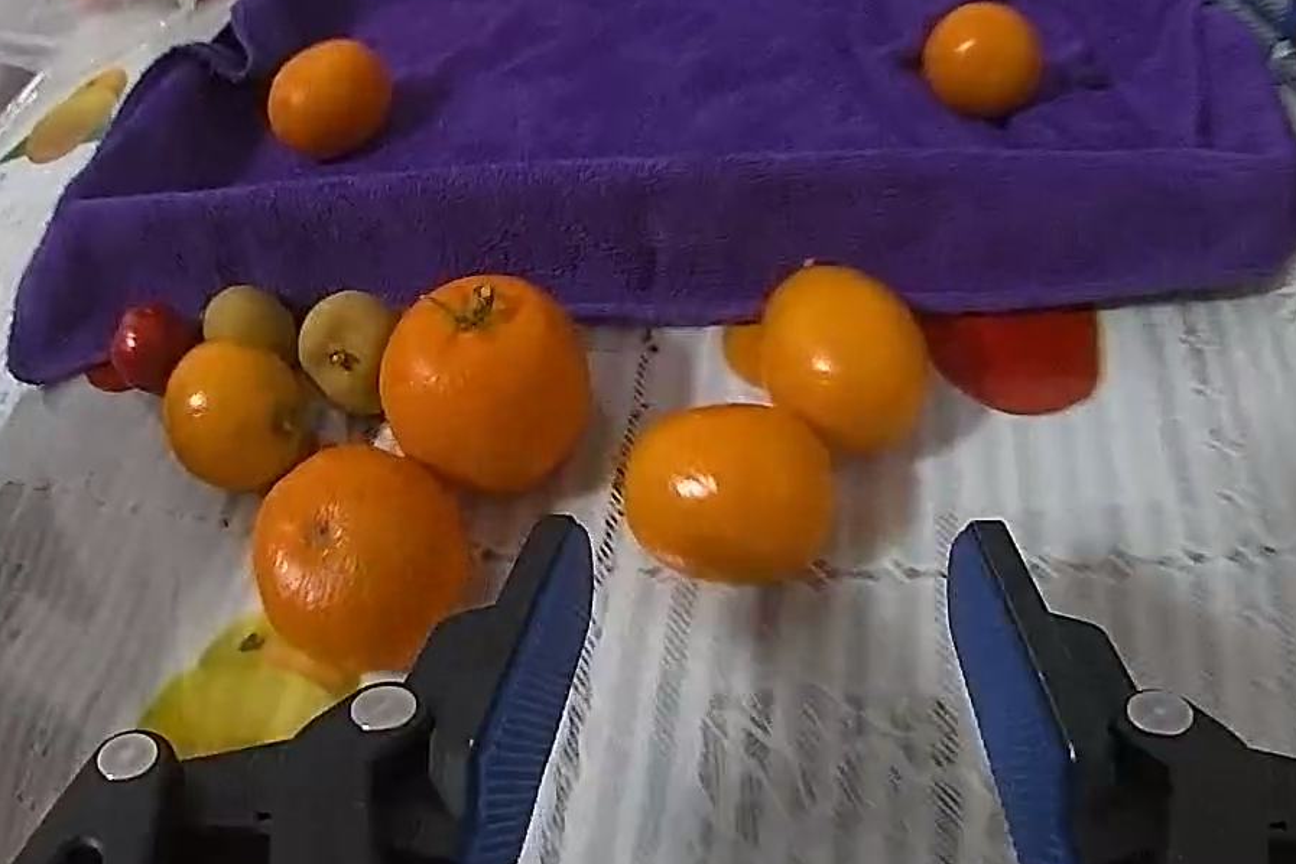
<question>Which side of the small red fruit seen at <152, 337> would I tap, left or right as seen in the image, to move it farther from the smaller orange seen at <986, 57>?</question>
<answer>Right.</answer>
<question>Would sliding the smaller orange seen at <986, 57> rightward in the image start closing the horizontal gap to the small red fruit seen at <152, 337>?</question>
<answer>No.</answer>
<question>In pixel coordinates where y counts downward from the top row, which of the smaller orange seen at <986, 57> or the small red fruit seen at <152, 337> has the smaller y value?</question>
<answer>The smaller orange.</answer>
